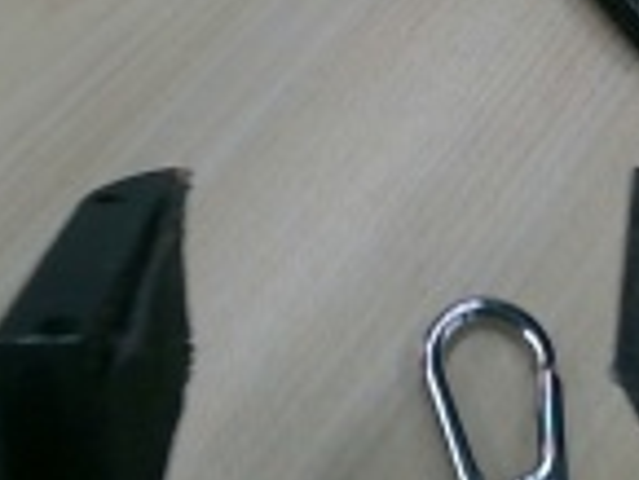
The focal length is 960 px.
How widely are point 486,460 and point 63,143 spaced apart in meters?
0.096

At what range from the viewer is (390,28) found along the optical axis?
18.4 centimetres

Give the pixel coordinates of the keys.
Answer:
[495, 455]

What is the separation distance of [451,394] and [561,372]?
1.9 centimetres

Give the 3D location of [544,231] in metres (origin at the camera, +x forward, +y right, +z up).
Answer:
(0.167, 0.039, 0.002)

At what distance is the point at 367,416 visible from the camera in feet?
0.519

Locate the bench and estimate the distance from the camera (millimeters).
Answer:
(59,125), 182 millimeters

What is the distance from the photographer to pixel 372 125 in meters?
0.177

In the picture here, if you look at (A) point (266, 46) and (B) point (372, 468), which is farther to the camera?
(A) point (266, 46)

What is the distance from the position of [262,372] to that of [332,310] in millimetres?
16

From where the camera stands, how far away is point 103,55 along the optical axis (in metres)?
0.187

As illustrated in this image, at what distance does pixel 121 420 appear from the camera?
78 mm

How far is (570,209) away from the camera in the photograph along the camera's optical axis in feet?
0.551

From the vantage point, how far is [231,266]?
0.169 meters

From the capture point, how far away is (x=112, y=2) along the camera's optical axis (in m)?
0.192

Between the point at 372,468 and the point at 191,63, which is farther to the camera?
the point at 191,63

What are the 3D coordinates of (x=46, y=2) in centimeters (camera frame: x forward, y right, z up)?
(19.3, -5.6, 4.9)

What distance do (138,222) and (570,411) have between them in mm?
91
